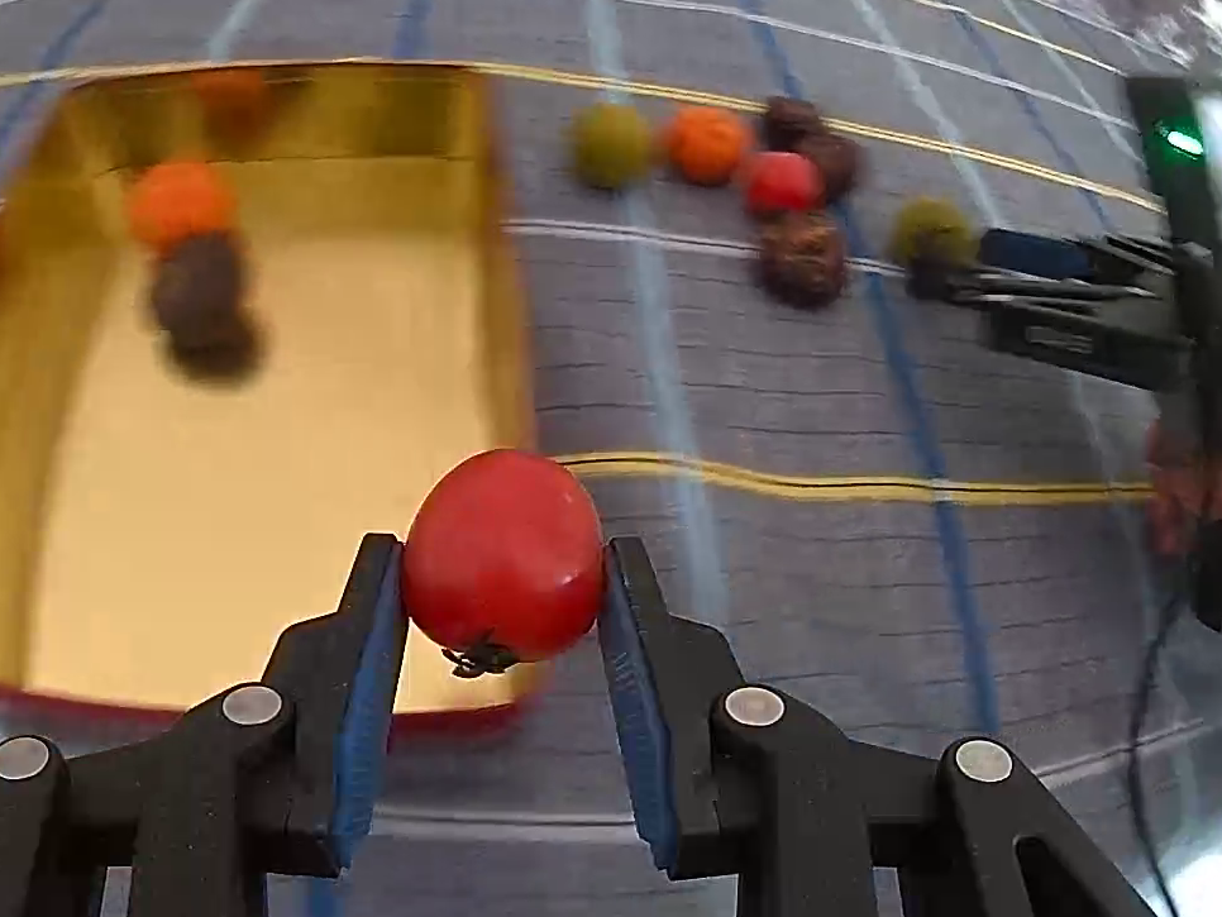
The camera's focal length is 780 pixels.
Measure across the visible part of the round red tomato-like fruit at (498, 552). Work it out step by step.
Actual size ≈ 3.1 cm
Edges: (469, 457), (531, 661)
Size in pixels = √((531 - 469)² + (661 - 457)²) = 213 px
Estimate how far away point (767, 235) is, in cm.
28.9
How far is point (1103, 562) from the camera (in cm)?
22.8
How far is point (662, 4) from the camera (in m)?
0.436
